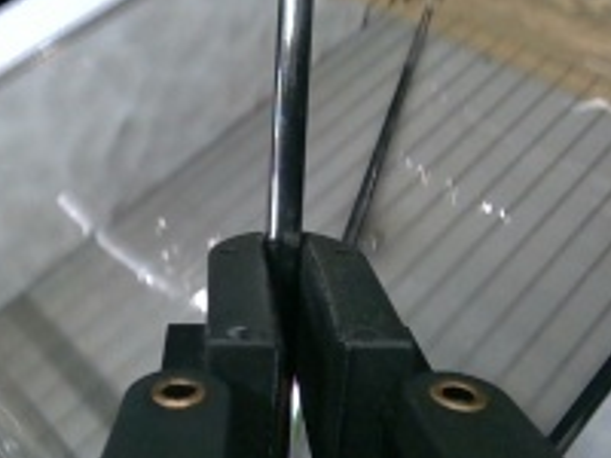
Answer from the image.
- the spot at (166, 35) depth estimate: 20.8 centimeters
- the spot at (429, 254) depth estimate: 22.1 centimeters
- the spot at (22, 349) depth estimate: 20.0 centimeters
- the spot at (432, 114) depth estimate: 25.8 centimeters
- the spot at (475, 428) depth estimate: 6.6 centimeters
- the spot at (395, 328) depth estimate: 7.9 centimeters
